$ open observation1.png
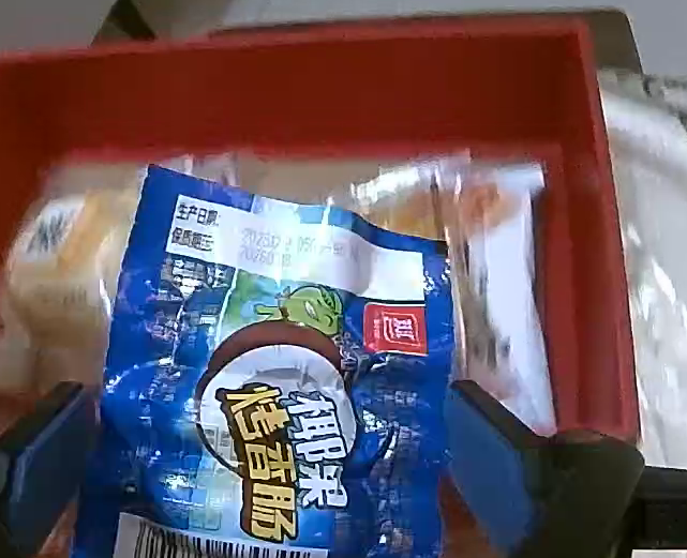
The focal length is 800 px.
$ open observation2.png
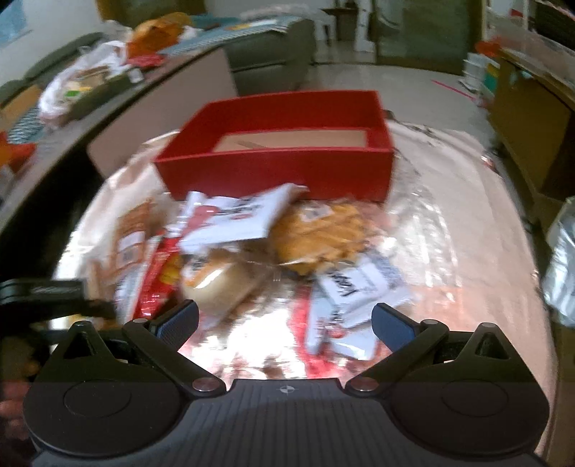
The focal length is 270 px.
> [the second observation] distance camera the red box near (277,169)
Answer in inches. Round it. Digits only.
11
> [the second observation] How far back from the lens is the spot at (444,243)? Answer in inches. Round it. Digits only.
10
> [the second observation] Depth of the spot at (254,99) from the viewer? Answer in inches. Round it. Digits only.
15
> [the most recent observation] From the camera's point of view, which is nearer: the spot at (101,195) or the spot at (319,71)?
spot at (101,195)
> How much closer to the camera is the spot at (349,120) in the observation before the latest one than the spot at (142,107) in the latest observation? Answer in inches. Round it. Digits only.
3
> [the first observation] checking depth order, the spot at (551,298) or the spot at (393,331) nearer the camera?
spot at (393,331)
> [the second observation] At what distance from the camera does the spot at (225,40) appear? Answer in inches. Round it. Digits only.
28
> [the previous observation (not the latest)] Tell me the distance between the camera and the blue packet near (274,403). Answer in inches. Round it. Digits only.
5
